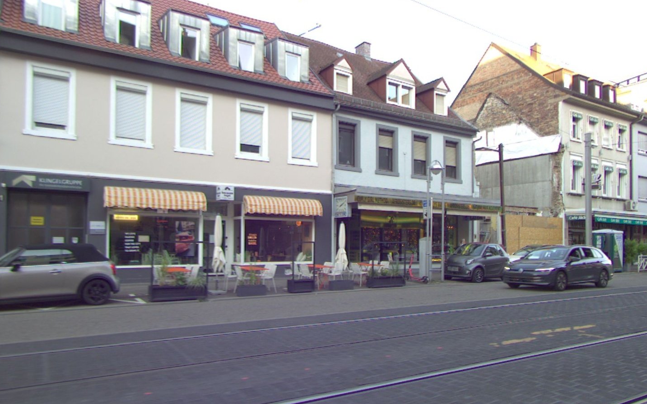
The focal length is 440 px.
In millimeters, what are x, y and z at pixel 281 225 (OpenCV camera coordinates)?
(-2121, 1154, 22125)

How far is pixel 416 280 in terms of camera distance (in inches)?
650

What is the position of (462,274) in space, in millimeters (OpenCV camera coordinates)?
(5487, 2766, 17926)

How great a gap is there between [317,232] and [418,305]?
9.70m

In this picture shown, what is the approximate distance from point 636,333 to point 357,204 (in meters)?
11.9

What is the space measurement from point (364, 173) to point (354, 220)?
6.98 feet

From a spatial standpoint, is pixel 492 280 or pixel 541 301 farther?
pixel 492 280

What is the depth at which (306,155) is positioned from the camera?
62.6 ft

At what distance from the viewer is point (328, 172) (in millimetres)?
19453

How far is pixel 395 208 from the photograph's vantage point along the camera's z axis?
64.0 ft

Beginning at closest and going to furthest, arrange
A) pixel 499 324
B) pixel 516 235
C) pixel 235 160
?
pixel 499 324
pixel 235 160
pixel 516 235

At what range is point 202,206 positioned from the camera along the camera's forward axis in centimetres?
1562

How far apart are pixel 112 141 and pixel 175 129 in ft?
7.22

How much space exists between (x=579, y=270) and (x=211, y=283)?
12.4 m

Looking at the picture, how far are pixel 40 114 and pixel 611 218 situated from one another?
31.9 m

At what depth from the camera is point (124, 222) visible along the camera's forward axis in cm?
1953

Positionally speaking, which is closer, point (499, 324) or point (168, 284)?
point (499, 324)

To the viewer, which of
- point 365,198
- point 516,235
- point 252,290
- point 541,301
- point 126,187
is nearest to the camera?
point 541,301

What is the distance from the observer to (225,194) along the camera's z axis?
16176 mm

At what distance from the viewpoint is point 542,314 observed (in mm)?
8541

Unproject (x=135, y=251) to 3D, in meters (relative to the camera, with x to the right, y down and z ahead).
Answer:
(-7.51, 1.88, 17.17)

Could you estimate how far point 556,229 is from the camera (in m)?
29.2
